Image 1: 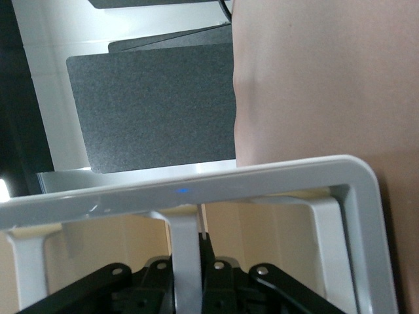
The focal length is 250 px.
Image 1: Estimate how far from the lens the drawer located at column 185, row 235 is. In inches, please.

4.3

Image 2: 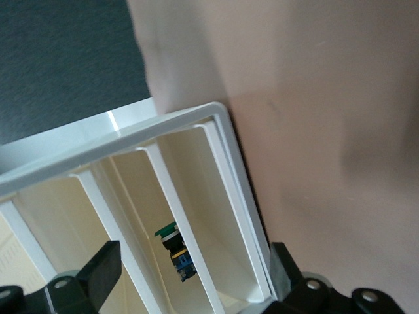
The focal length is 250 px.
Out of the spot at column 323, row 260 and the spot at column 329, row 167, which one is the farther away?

spot at column 323, row 260

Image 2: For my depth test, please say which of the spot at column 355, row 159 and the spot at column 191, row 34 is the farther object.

spot at column 191, row 34

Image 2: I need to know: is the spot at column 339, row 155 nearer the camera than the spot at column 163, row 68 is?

yes

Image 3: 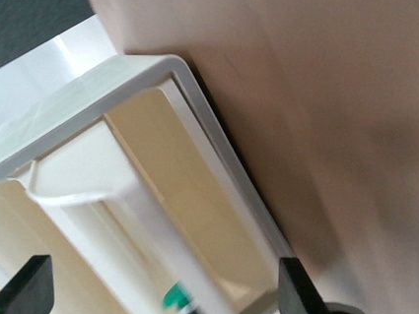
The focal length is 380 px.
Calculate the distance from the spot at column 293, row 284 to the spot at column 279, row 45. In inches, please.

3.9

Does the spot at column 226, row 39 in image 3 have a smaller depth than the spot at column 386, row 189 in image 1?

no

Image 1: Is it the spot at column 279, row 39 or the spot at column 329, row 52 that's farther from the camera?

spot at column 279, row 39

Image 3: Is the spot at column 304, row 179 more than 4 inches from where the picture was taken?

yes

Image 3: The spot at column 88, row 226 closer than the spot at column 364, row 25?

no

